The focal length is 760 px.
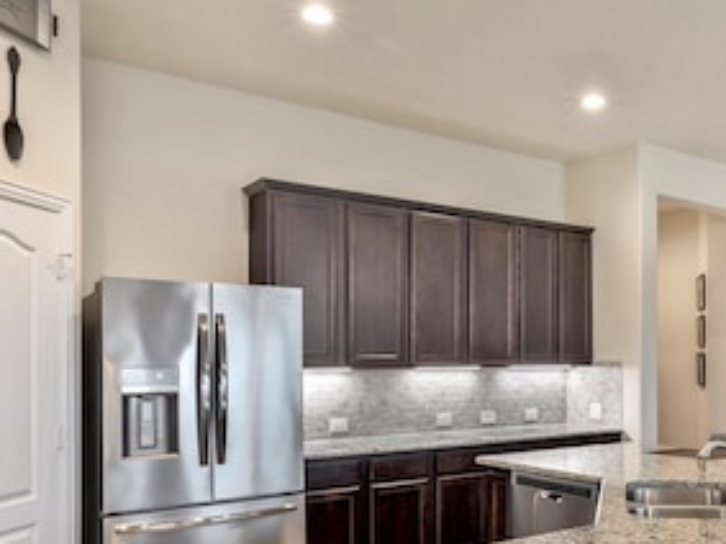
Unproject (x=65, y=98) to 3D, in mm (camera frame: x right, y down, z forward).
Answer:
(-1213, -712, 3676)

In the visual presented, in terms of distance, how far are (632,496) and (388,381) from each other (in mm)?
2849

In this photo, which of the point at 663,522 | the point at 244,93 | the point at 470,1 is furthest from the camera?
the point at 244,93

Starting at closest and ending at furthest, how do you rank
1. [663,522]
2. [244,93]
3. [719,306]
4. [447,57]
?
1. [663,522]
2. [447,57]
3. [244,93]
4. [719,306]

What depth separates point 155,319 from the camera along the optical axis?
146 inches

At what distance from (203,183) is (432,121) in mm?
1532

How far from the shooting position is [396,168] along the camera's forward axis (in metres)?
5.39

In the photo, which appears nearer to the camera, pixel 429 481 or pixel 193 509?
pixel 193 509

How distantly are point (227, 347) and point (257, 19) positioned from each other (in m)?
1.55

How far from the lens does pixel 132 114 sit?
182 inches

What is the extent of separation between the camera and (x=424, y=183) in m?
5.50

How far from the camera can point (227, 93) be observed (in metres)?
4.90

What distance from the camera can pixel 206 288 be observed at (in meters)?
3.84

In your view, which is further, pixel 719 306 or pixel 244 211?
pixel 719 306

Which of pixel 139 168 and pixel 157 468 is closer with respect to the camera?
pixel 157 468

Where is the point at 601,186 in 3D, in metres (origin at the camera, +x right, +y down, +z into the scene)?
(1.86, -0.67, 5.74)

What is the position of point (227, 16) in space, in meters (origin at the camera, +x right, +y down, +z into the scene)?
(-0.58, -1.17, 3.89)

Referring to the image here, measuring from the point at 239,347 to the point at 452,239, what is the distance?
1806 millimetres

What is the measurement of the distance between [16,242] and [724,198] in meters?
5.02

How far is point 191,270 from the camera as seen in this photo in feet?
15.4

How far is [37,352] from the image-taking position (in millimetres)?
3448

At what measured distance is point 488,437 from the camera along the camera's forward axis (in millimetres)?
4861

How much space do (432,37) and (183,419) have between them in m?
2.20
